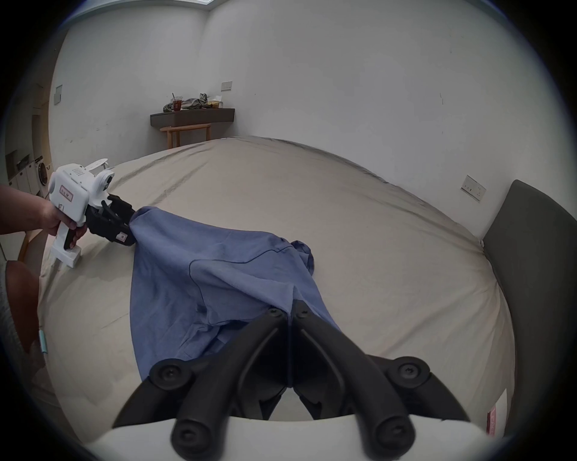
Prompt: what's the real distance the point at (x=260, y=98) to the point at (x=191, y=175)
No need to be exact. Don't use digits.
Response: Forty-three inches.

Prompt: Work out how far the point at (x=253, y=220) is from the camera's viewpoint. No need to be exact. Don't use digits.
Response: Fifteen inches.

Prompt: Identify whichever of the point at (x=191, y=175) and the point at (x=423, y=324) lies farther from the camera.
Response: The point at (x=191, y=175).

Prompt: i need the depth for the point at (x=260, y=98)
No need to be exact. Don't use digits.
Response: Forty-five inches.

